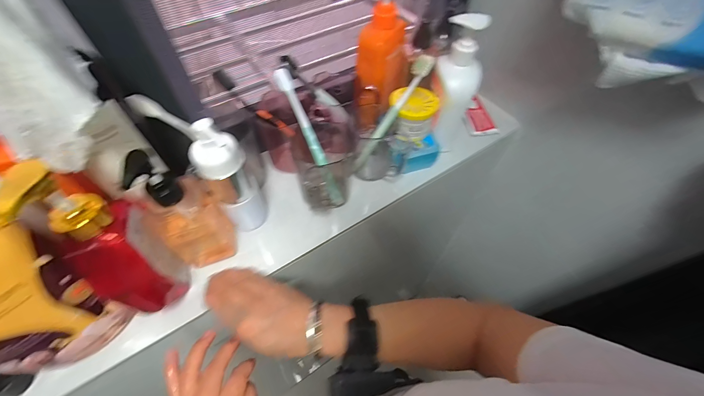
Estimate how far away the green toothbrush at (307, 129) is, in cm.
38.7
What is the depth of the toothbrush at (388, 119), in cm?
40.7
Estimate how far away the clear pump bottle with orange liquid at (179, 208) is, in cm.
32.8
